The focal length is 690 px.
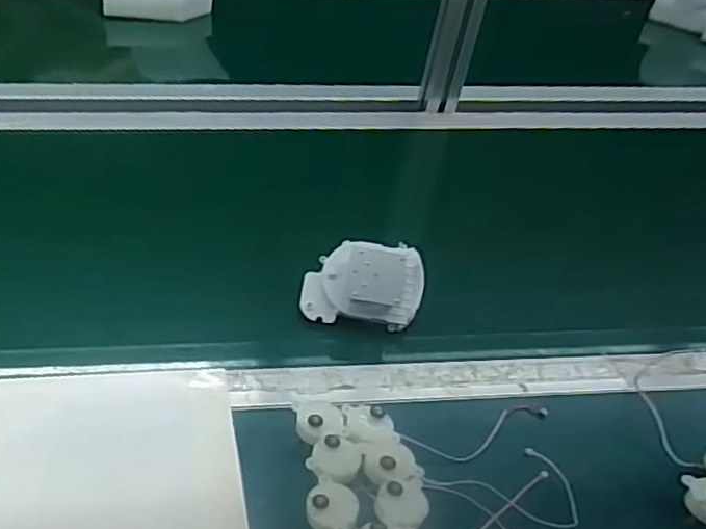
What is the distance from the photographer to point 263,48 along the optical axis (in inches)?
61.98

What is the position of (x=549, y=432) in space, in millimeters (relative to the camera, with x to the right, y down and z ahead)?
(140, 125, 525)

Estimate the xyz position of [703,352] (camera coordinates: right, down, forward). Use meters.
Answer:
(0.282, 0.077, 0.622)

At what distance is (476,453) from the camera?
0.503 metres

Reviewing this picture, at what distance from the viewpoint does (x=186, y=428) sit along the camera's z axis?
0.474 metres

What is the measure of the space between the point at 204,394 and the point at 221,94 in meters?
0.506

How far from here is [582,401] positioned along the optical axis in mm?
558

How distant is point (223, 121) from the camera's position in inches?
34.44

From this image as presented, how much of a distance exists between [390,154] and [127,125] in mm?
332

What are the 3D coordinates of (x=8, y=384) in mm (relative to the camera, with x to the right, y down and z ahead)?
(-258, 88, 474)

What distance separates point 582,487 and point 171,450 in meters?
0.283

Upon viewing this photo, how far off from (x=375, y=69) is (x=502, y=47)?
240 mm

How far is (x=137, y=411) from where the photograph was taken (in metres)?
0.480

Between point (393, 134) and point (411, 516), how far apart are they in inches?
22.75

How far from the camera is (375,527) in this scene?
1.329 ft

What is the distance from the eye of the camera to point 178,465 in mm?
451

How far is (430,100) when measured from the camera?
0.920 m

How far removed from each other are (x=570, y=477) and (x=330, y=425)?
169 millimetres
